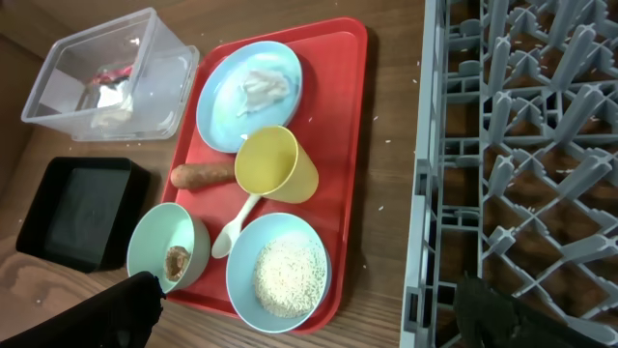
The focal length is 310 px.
fingertip plane to the cup at 275,170 - 27 centimetres
left or right the cup at 275,170 - left
